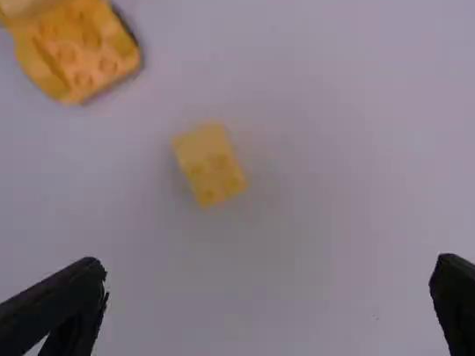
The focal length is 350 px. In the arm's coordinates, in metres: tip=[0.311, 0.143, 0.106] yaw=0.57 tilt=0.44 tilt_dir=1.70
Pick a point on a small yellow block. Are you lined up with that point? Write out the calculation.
Small yellow block: pixel (202, 149)
Spot straight below the gripper: (230, 195)
Gap right in the picture ≈ -0.017 m
Gap up in the picture ≈ 0.027 m
Picture right, in the arm's axes = (cos(yaw), sin(yaw)) = (cos(0.57), sin(0.57)) = (0.842, 0.540)
Picture up, in the arm's axes = (-sin(yaw), cos(yaw)) = (-0.540, 0.842)
Move = gap right × picture right + gap up × picture up = -0.017 × (0.842, 0.540) + 0.027 × (-0.540, 0.842) = (-0.029, 0.014) m
New position = tip + move = (0.311, 0.143) + (-0.029, 0.014) = (0.282, 0.157) m
Length of the move = √((-0.029)² + 0.014²) = 0.032 m
Lined up (within 0.02 m)? 0.032 ≥ 0.02, so no
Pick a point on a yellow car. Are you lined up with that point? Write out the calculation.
Yellow car: pixel (76, 48)
Spot straight below the gripper: (230, 195)
Gap right in the picture ≈ -0.084 m
Gap up in the picture ≈ 0.085 m
Picture right, in the arm's axes = (cos(yaw), sin(yaw)) = (cos(0.57), sin(0.57)) = (0.842, 0.540)
Picture up, in the arm's axes = (-sin(yaw), cos(yaw)) = (-0.540, 0.842)
Move = gap right × picture right + gap up × picture up = -0.084 × (0.842, 0.540) + 0.085 × (-0.540, 0.842) = (-0.117, 0.026) m
New position = tip + move = (0.311, 0.143) + (-0.117, 0.026) = (0.194, 0.169) m
Length of the move = √((-0.117)² + 0.026²) = 0.120 m
Lined up (within 0.02 m)? 0.120 ≥ 0.02, so no
